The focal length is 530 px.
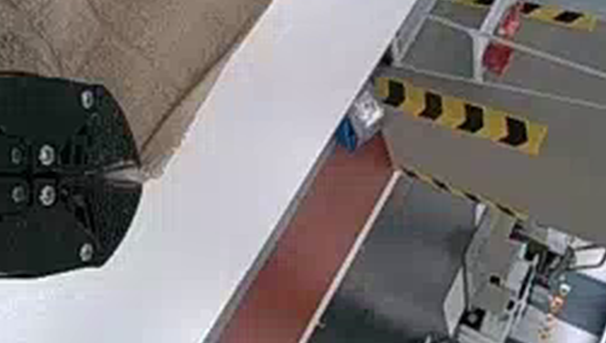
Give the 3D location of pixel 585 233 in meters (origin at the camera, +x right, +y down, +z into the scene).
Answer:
(1.377, 0.300, 2.512)

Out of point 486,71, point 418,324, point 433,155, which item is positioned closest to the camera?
point 486,71

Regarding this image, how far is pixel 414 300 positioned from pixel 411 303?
51 millimetres

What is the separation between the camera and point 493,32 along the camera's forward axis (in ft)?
6.90

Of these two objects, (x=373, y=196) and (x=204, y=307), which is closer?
(x=204, y=307)

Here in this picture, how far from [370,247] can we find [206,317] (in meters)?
2.99

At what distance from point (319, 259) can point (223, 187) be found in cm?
240.6

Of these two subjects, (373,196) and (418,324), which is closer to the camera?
(373,196)

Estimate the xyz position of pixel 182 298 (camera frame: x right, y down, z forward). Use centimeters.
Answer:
(-9.6, 10.1, 41.9)

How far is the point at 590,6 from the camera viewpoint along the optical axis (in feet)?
7.58

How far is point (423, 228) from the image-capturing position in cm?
429.7

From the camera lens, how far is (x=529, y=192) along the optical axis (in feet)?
8.05

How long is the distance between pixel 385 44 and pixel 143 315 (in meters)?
0.35

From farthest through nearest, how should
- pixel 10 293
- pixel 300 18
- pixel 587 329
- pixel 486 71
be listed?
pixel 587 329, pixel 486 71, pixel 300 18, pixel 10 293

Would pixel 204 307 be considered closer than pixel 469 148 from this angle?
Yes

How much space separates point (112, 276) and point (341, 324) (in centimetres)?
323.6

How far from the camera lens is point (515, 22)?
2.13m

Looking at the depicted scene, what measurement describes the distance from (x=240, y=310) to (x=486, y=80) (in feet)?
4.77

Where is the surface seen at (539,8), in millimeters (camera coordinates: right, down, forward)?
(1095, -755, 2391)

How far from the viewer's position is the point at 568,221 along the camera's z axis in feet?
8.20

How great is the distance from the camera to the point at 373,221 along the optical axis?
10.629 ft

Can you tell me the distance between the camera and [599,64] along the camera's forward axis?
2.17 meters

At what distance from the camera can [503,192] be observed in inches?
102.04
